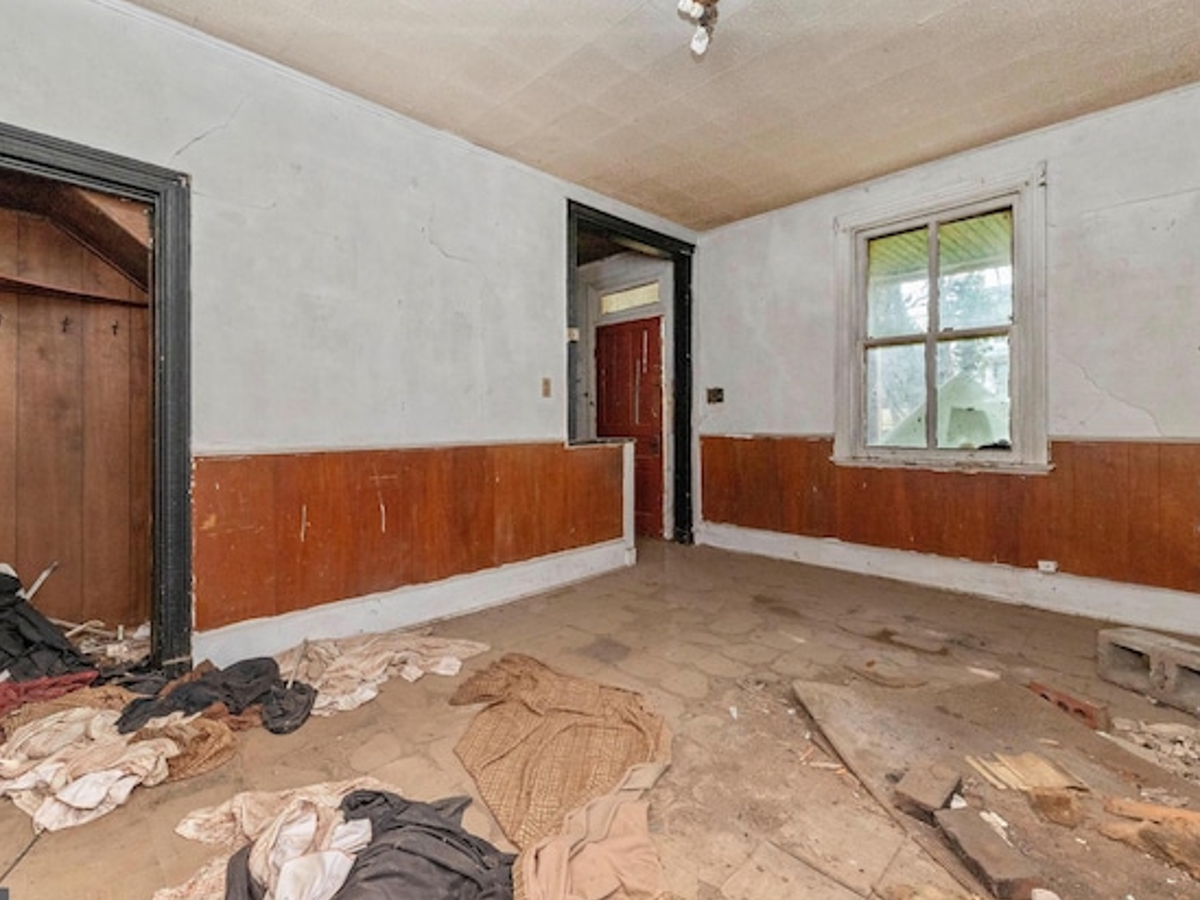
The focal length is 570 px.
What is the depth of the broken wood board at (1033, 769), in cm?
181.1
